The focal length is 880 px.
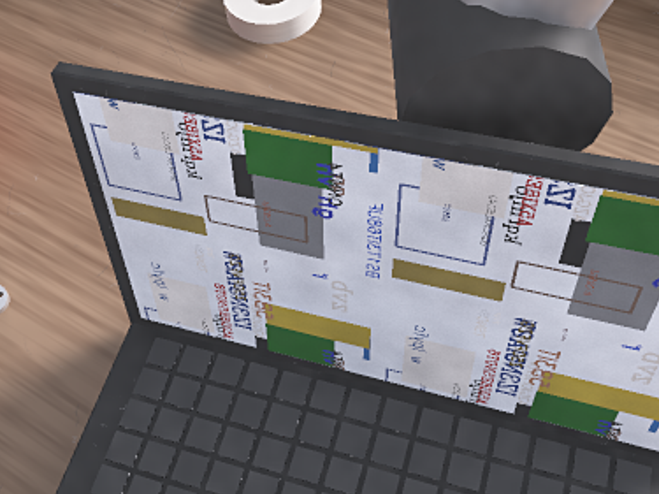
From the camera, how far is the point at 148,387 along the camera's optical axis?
0.473m

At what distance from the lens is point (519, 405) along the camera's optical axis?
442mm

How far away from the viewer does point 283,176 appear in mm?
363

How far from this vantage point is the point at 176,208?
401mm

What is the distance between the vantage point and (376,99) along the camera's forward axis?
0.589 m

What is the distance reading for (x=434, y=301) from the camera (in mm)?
398

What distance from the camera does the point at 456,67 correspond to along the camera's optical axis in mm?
316

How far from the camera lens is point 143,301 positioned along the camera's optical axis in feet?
1.553

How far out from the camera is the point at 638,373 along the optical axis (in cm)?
39.5

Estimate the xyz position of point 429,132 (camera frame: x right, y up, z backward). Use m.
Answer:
(0.037, 0.042, -0.327)
